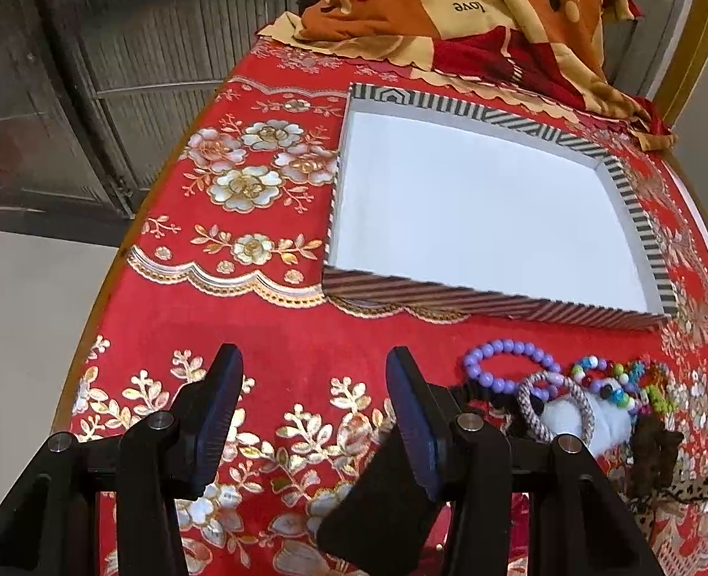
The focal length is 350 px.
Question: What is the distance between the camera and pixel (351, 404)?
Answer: 8.1 inches

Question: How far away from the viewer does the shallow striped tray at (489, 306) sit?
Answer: 9.0 inches

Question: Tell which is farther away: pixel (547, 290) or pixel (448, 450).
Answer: Pixel (547, 290)

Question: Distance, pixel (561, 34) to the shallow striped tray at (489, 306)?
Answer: 22.3 inches

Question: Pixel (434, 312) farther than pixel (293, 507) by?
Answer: 2.7 inches

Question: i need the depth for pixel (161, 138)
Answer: 36.2 inches

